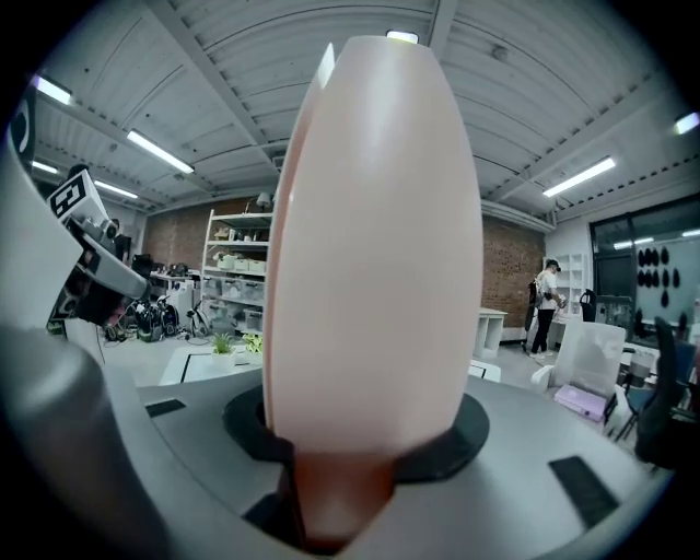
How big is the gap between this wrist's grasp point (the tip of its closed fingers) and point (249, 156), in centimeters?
345.2

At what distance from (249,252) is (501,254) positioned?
494.4 centimetres

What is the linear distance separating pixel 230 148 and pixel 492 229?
198.53 inches

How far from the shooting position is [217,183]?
2.846 metres

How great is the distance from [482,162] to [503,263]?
79.14 inches

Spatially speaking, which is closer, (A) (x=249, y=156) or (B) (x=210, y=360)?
(B) (x=210, y=360)

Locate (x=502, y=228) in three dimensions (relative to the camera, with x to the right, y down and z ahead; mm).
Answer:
(3171, -1057, 2674)

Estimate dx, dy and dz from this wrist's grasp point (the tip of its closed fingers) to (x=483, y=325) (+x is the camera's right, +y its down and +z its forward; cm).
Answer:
(212.3, 70.0, 206.8)

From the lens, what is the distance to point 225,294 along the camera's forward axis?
2214mm

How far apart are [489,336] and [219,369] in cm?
337.3

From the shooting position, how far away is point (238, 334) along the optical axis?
7.293 feet

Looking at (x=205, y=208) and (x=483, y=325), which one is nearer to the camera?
(x=483, y=325)

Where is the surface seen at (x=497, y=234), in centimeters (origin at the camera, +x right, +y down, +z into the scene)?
(298.2, -89.7, 268.2)

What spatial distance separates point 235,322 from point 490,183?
5007 mm

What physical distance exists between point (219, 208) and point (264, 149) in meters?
2.129

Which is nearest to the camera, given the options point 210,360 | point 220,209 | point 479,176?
point 210,360

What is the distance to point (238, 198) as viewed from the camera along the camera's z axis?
2995 millimetres

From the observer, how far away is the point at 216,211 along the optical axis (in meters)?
3.040

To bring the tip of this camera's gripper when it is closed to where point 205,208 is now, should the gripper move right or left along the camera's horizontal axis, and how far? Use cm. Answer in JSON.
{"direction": "left", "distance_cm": 357.0}

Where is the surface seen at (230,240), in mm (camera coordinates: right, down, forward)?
(-1985, -627, 2317)

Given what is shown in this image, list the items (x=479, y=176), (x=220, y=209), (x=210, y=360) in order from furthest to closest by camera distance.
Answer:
(x=220, y=209) > (x=479, y=176) > (x=210, y=360)

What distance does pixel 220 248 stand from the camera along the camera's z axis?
2.705 m

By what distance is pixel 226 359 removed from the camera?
0.990 ft

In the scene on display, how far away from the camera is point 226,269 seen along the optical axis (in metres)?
2.199

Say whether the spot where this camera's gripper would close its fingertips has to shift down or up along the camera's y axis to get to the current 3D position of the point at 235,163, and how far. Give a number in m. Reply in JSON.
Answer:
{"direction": "up", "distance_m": 2.167}

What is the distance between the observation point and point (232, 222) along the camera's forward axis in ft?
8.093
